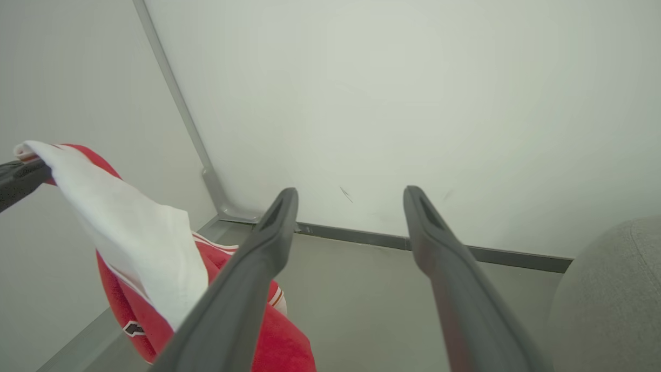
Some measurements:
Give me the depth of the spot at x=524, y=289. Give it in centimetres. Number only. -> 61.9
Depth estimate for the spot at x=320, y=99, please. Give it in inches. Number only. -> 27.0
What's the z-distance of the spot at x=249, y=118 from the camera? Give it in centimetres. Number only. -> 80.9
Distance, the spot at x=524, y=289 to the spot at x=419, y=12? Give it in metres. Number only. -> 0.661
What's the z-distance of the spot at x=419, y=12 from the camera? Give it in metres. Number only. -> 0.511
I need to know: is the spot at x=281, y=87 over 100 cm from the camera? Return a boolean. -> False
